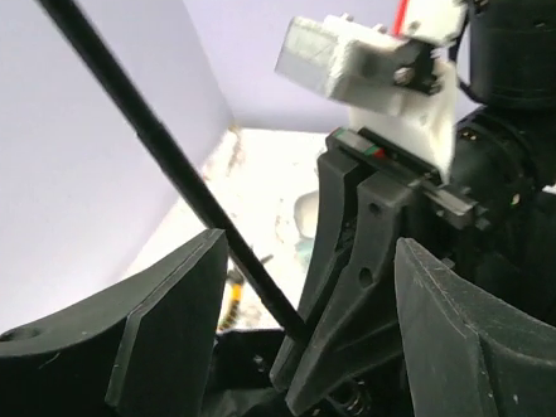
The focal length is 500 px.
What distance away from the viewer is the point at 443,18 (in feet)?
0.512

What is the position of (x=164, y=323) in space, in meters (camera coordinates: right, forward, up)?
(-0.021, 0.096, -0.021)

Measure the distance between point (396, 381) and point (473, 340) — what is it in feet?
0.745

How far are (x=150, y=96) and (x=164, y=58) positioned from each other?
0.242 ft

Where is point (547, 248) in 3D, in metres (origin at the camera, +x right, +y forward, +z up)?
(0.237, 0.412, -0.036)

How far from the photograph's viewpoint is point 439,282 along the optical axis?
0.100 metres

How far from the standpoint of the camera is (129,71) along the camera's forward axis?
79.7 centimetres

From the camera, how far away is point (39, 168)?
0.685 m

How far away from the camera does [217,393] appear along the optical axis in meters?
0.353

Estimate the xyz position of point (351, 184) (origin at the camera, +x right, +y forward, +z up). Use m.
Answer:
(0.032, 0.212, 0.010)

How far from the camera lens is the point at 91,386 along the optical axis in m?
0.068

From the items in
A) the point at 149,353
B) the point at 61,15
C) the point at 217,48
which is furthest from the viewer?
the point at 217,48

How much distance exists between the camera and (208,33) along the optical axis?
0.912m

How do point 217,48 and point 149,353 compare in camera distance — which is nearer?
point 149,353

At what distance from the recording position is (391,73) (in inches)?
6.59

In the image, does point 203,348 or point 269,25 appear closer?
point 203,348

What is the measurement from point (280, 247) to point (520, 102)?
0.575 metres

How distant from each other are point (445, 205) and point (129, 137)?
2.312ft

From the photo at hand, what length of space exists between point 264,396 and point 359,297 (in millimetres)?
160

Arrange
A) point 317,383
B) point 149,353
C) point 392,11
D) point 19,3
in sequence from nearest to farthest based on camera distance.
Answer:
1. point 149,353
2. point 317,383
3. point 19,3
4. point 392,11

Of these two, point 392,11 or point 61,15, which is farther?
point 392,11

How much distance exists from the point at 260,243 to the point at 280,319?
57.3cm

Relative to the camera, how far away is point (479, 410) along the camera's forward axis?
63mm
